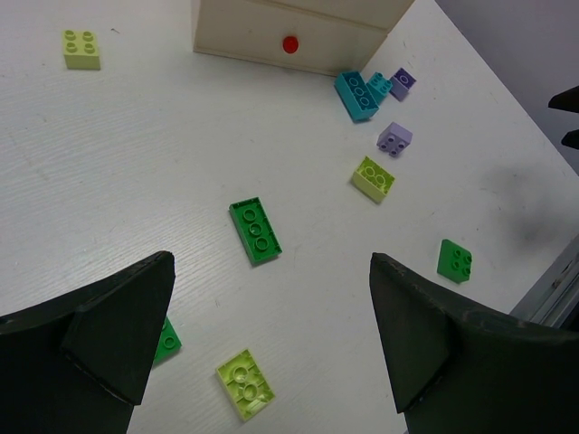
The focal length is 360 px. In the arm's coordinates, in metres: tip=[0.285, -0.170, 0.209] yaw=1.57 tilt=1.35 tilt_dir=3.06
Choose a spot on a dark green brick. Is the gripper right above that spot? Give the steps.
Dark green brick: at (248, 212)
Going straight down, the gripper lands at: (202, 329)
Offset right in the image ≈ 0.033 m
Offset up in the image ≈ 0.116 m
Image right, in the arm's axes = (cos(yaw), sin(yaw)) = (cos(1.57), sin(1.57)) = (0.001, 1.000)
Image up, in the arm's axes = (-sin(yaw), cos(yaw)) = (-1.000, 0.001)
Move = offset right × image right + offset up × image up = 0.033 × (0.001, 1.000) + 0.116 × (-1.000, 0.001) = (-0.116, 0.033) m
Goal = tip + move = (0.285, -0.170) + (-0.116, 0.033) = (0.169, -0.137) m
Distance to move = √((-0.116)² + 0.033²) = 0.121 m
Lined up (within 0.02 m)? 0.121 ≥ 0.02, so no
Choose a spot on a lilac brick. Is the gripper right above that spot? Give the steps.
Lilac brick: at (394, 139)
Going straight down, the gripper lands at: (202, 329)
Offset right in the image ≈ 0.213 m
Offset up in the image ≈ 0.242 m
Image right, in the arm's axes = (cos(yaw), sin(yaw)) = (cos(1.57), sin(1.57)) = (0.001, 1.000)
Image up, in the arm's axes = (-sin(yaw), cos(yaw)) = (-1.000, 0.001)
Move = offset right × image right + offset up × image up = 0.213 × (0.001, 1.000) + 0.242 × (-1.000, 0.001) = (-0.242, 0.213) m
Goal = tip + move = (0.285, -0.170) + (-0.242, 0.213) = (0.043, 0.043) m
Distance to move = √((-0.242)² + 0.213²) = 0.322 m
Lined up (within 0.02 m)? 0.322 ≥ 0.02, so no
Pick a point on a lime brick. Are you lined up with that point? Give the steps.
Lime brick: at (248, 389)
Going straight down, the gripper lands at: (202, 329)
Offset right in the image ≈ 0.042 m
Offset up in the image ≈ -0.048 m
Image right, in the arm's axes = (cos(yaw), sin(yaw)) = (cos(1.57), sin(1.57)) = (0.001, 1.000)
Image up, in the arm's axes = (-sin(yaw), cos(yaw)) = (-1.000, 0.001)
Move = offset right × image right + offset up × image up = 0.042 × (0.001, 1.000) + (-0.048) × (-1.000, 0.001) = (0.048, 0.042) m
Goal = tip + move = (0.285, -0.170) + (0.048, 0.042) = (0.333, -0.128) m
Distance to move = √(0.048² + 0.042²) = 0.064 m
Lined up (within 0.02 m)? 0.064 ≥ 0.02, so no
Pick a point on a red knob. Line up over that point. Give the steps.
Red knob: at (290, 41)
Going straight down, the gripper lands at: (202, 329)
Offset right in the image ≈ 0.062 m
Offset up in the image ≈ 0.331 m
Image right, in the arm's axes = (cos(yaw), sin(yaw)) = (cos(1.57), sin(1.57)) = (0.001, 1.000)
Image up, in the arm's axes = (-sin(yaw), cos(yaw)) = (-1.000, 0.001)
Move = offset right × image right + offset up × image up = 0.062 × (0.001, 1.000) + 0.331 × (-1.000, 0.001) = (-0.331, 0.062) m
Goal = tip + move = (0.285, -0.170) + (-0.331, 0.062) = (-0.046, -0.108) m
Distance to move = √((-0.331)² + 0.062²) = 0.337 m
Lined up to begin with (within 0.02 m)? 0.337 ≥ 0.02, so no
